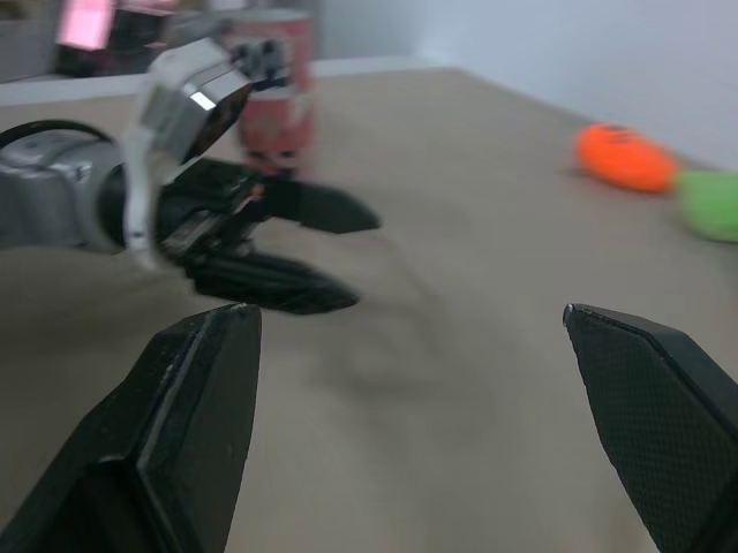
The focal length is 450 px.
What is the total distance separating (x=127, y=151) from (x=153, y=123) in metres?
0.02

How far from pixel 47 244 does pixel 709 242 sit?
0.50 metres

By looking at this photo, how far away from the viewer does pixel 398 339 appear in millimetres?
270

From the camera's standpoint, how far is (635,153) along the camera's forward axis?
0.44m

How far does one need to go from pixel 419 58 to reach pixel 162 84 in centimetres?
80.7

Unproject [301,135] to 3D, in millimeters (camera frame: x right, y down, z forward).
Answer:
(-57, -115, 367)

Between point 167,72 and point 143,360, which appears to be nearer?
point 143,360

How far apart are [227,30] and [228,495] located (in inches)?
12.91

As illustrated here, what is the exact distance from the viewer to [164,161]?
21.9 centimetres

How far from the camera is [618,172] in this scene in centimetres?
45.3

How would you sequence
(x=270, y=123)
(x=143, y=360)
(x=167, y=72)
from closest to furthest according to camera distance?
(x=143, y=360) → (x=167, y=72) → (x=270, y=123)

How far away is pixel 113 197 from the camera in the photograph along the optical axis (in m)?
0.23

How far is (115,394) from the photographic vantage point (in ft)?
0.20

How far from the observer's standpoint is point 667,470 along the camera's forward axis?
6.8cm

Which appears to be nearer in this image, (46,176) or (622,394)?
(622,394)

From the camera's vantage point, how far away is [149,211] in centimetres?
22.3

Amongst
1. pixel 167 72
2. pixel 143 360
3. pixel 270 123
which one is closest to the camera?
pixel 143 360

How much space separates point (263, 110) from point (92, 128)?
12.4cm

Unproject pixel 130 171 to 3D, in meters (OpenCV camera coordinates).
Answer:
(-0.115, -0.051, 0.215)

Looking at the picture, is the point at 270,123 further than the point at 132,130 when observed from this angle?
Yes

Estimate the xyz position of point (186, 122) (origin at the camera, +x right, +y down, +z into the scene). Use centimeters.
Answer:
(-8.2, -6.9, 20.0)

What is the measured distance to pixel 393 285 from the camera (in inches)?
12.26

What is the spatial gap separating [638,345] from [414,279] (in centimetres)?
24.3
